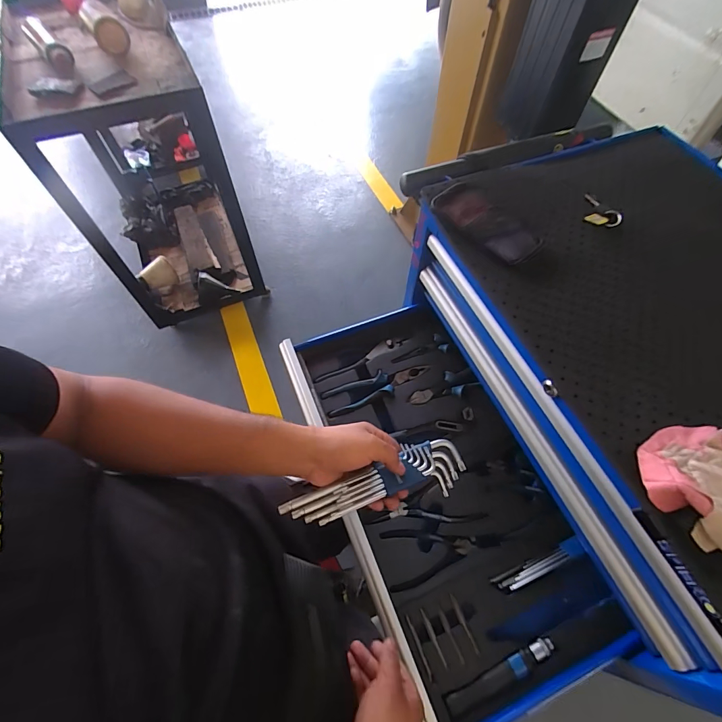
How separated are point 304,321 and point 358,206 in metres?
0.841

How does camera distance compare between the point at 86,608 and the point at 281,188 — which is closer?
the point at 86,608

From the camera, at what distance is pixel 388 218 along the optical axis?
2033 mm

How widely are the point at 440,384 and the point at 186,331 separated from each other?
130.9cm

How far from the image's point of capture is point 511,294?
0.475 meters

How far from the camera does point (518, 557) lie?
0.550 meters

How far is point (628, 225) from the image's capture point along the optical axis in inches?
22.08

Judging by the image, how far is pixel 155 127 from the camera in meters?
2.082

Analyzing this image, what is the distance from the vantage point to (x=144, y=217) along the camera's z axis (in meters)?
1.743

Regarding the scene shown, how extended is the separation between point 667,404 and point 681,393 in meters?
0.025

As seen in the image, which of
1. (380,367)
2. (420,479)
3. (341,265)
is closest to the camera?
(420,479)

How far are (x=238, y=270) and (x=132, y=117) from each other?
0.728 meters

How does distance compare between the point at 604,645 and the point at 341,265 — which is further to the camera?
the point at 341,265

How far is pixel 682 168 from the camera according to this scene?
586 millimetres

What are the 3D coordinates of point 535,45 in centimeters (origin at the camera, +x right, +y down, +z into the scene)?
(52.2, -94.5, 113.1)

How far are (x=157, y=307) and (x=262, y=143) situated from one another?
146.1 cm

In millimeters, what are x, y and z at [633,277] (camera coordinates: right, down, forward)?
(369, -113, 511)

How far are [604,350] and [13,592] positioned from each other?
53.6 centimetres

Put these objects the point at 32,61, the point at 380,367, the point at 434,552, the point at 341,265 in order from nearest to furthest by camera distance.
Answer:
the point at 434,552 < the point at 380,367 < the point at 32,61 < the point at 341,265

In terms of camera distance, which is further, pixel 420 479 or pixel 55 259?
pixel 55 259

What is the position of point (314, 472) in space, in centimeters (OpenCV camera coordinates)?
(-5.2, 12.4, 42.0)

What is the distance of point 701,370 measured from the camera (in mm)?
439

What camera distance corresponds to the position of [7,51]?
1.136 m
